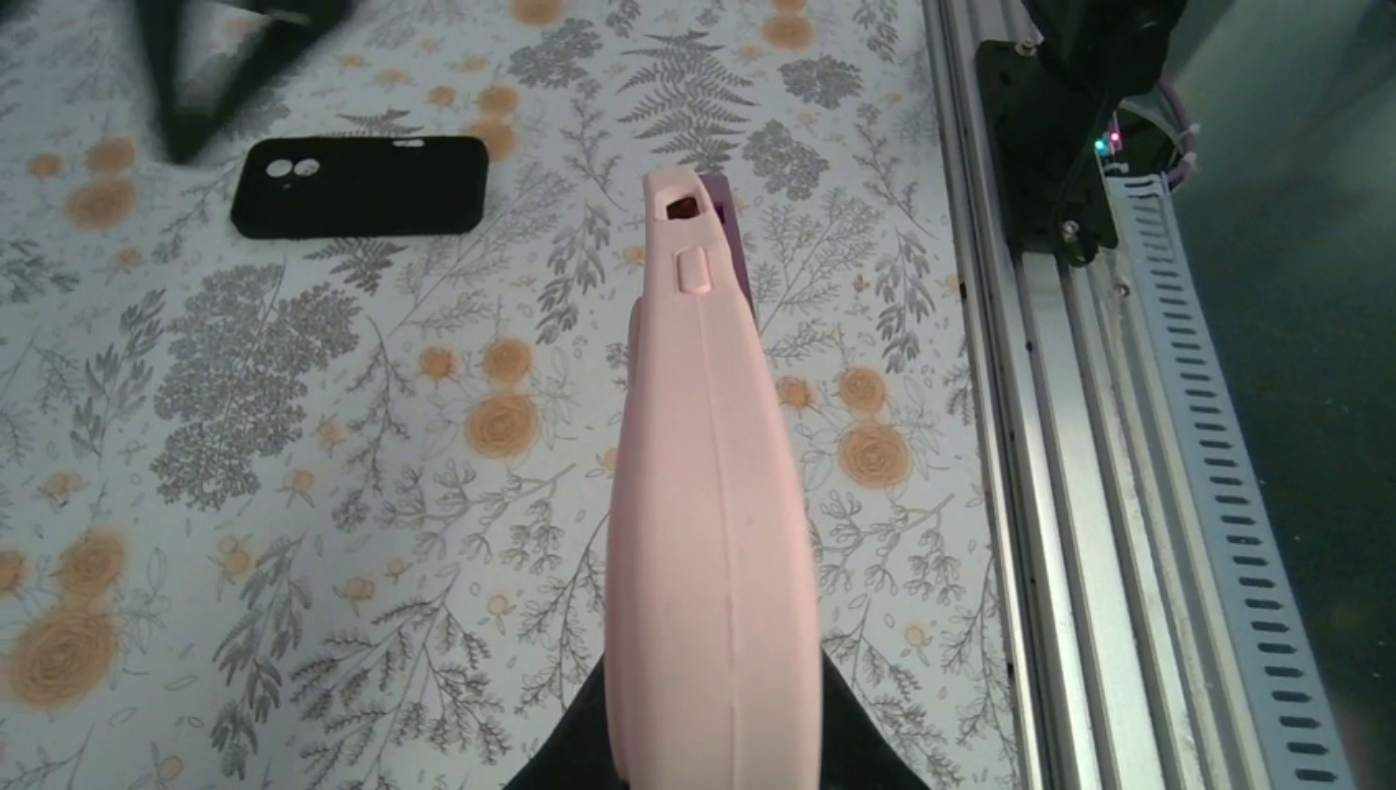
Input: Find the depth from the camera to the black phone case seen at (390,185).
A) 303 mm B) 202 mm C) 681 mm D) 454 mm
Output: D)
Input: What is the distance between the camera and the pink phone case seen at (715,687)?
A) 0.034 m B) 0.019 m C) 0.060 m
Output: C)
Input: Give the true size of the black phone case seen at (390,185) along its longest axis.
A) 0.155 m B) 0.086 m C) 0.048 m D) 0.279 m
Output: A)
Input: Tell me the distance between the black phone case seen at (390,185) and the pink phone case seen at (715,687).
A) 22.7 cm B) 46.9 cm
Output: B)
